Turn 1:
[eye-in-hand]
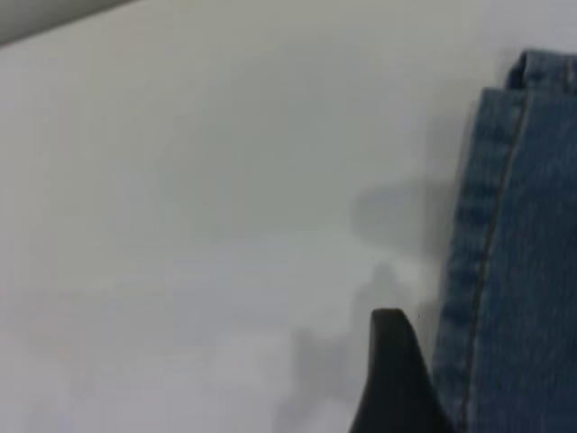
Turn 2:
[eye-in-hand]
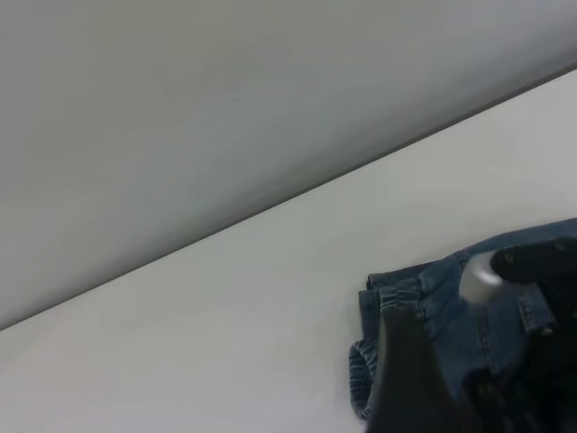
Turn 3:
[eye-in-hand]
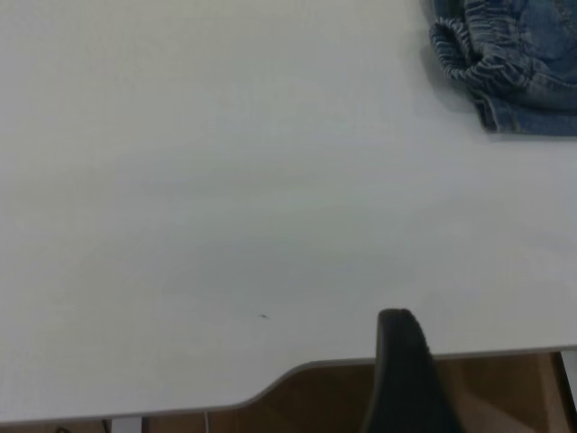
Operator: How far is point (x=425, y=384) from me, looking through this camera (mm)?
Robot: 94mm
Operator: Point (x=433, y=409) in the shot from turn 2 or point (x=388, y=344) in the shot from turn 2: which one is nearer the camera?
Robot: Point (x=433, y=409) in the shot from turn 2
